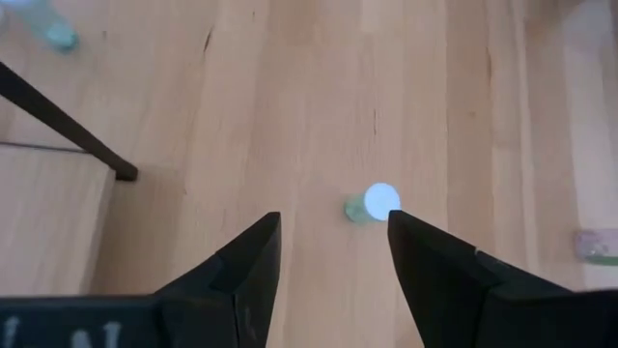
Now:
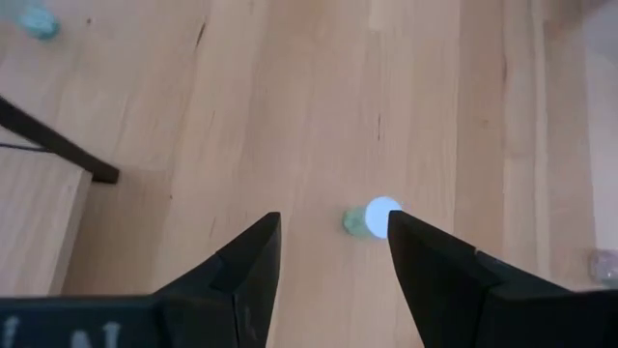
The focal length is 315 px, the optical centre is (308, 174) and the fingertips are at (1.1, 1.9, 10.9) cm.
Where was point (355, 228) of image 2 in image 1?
[357, 215]
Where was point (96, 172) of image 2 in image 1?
[118, 171]
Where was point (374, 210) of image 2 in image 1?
[372, 195]
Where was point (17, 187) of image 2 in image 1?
[51, 186]
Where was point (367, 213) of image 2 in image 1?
[366, 198]
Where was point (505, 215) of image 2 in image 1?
[494, 198]
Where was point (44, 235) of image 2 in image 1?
[76, 231]
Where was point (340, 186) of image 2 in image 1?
[340, 177]
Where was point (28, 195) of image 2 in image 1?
[61, 194]
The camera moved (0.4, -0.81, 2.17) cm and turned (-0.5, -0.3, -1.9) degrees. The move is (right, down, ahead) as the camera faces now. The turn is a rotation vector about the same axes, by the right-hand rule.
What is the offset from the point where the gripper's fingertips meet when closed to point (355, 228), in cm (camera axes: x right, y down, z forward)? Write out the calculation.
In image 1: (357, 215)
Lens distortion: small
With the camera's turn undone = (357, 215) rotated by (0.5, 0.3, 1.9) degrees = (357, 214)
Disparity in y = 214 − 228 = -14 px
Pixels from centre = 214 − 174 = 40 px
Depth = (focal length × move down − pixels from centre × move ahead) / disparity = (315 × (-0.81) − 40 × 2.17) / (-14) = (-255.15 − 86.8) / (-14) = -341.95 / (-14) = 24.4 cm
Right of the camera = (x − centre x) × depth / focal length = (355 − 308) × 24.4 / 315 = 3.6 cm
Down from the camera = (y − centre y) × depth / focal length = (228 − 174) × 24.4 / 315 = 4.2 cm
From the fingertips = (right, down, depth) − fingertips = (3.6, 4.2, 24.4) − (1.1, 1.9, 10.9) = (2.5, 2.3, 13.5) cm
Between the fingers? no
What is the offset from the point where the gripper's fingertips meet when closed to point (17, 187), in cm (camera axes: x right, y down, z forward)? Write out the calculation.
In image 1: (51, 186)
Lens distortion: small
With the camera's turn undone = (51, 186) rotated by (0.5, 0.3, 1.9) degrees = (54, 175)
Disparity in x = 54 − 17 = 37 px
Pixels from centre = 54 − 308 = -254 px
Depth = (focal length × move right − pixels from centre × move ahead) / disparity = (315 × 0.4 − (-254) × 2.17) / 37 = (126 − (-551.18)) / 37 = 677.18 / 37 = 18.3 cm
Right of the camera ≈ -17.1 cm
Down from the camera ≈ 0.7 cm
From the fingertips = (right, down, depth) − fingertips = (-17.1, 0.7, 18.3) − (1.1, 1.9, 10.9) = (-18.2, -1.2, 7.4) cm
Between the fingers? no
